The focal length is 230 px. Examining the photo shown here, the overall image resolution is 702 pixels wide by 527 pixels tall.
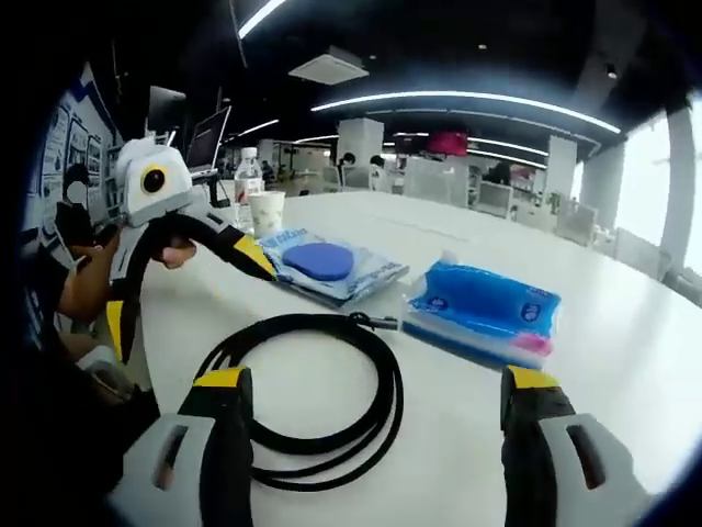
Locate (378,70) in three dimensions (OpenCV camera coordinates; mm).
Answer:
(86, -3196, 2790)

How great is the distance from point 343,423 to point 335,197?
37.37 inches

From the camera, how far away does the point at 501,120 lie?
3.784 meters

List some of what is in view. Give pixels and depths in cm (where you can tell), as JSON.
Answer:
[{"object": "water bottle", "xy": [249, 176]}, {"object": "paper cup", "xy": [267, 209], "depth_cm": 37.7}, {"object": "blue tissue pack", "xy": [483, 307], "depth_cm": 18.5}, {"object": "white table", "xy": [626, 339]}, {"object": "coiled black cable", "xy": [393, 384]}, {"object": "blue lid", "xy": [324, 264], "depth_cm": 28.3}]

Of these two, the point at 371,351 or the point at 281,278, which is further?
the point at 281,278

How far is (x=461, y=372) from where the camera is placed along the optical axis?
160 mm

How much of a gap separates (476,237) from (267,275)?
51.2 centimetres

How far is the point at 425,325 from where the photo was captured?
195 millimetres

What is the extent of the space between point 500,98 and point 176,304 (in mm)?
4484

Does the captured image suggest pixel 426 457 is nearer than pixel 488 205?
Yes

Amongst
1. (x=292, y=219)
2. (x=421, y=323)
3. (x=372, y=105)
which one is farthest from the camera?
(x=372, y=105)

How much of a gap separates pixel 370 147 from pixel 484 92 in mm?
2631

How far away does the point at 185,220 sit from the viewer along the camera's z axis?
163 mm

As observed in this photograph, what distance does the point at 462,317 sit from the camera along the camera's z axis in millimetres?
185

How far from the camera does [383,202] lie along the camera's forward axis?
90.9 centimetres

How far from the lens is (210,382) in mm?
72

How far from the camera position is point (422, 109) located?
4.123 metres

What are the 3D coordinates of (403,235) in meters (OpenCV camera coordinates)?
(0.063, -0.068, 0.494)
